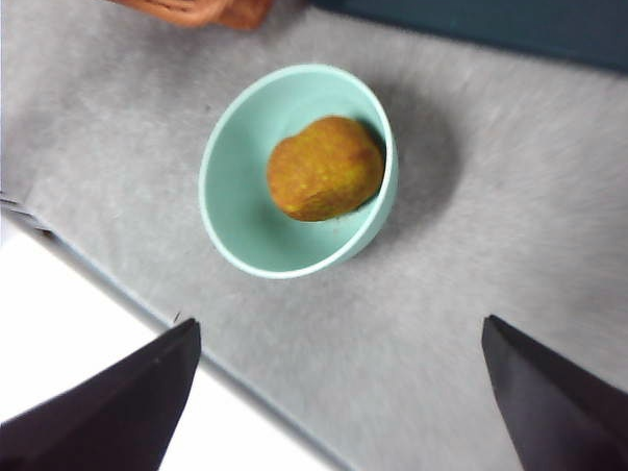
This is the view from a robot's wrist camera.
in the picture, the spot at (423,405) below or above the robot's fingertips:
below
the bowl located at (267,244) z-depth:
0.280 m
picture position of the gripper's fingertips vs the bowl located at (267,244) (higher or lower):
lower
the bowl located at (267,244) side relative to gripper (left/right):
left
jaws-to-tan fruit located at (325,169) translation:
0.009 m to the left, 0.005 m up, 0.144 m forward
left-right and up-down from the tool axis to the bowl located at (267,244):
0.045 m to the left, 0.043 m down
